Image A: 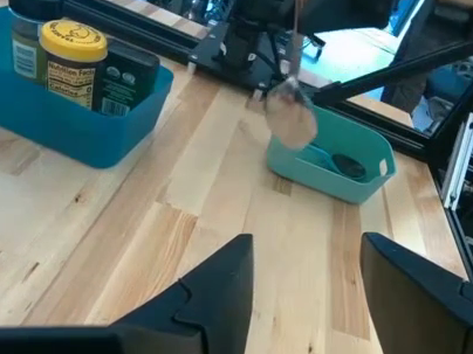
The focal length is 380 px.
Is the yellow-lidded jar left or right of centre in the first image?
left
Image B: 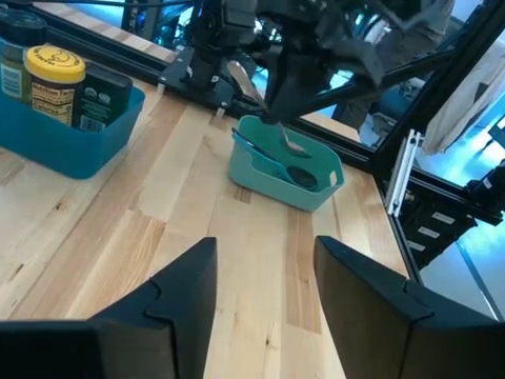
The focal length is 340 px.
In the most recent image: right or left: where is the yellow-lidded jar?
left
